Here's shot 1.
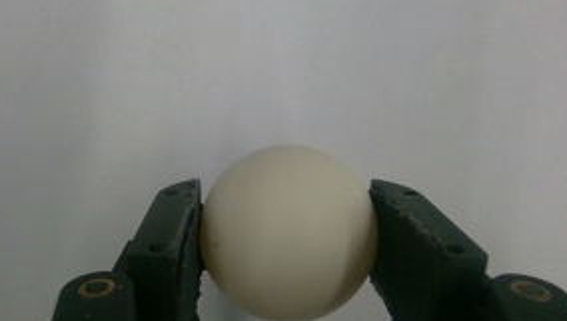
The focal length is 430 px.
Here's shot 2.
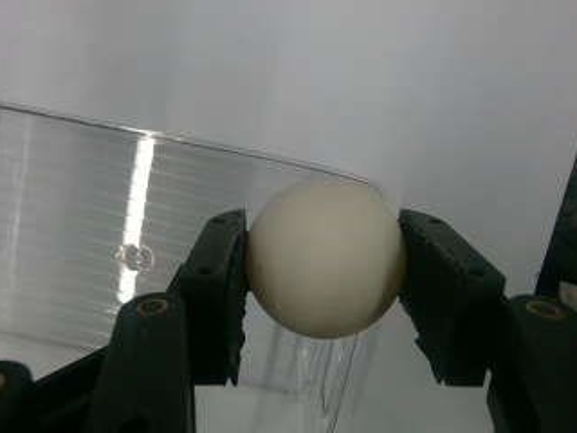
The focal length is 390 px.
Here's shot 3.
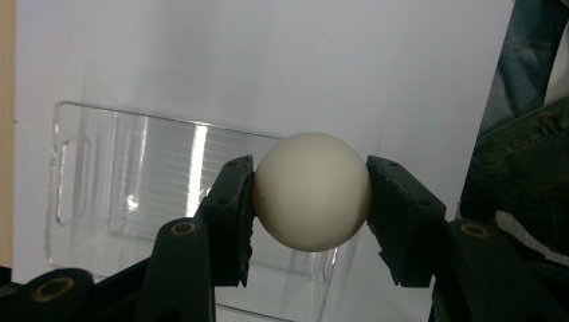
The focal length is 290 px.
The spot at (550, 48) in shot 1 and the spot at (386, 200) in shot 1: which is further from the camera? spot at (550, 48) in shot 1
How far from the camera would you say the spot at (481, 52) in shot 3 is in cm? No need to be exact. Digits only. 28
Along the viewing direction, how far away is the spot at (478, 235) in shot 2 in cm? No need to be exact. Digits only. 25
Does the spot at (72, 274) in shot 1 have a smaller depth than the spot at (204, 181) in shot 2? yes
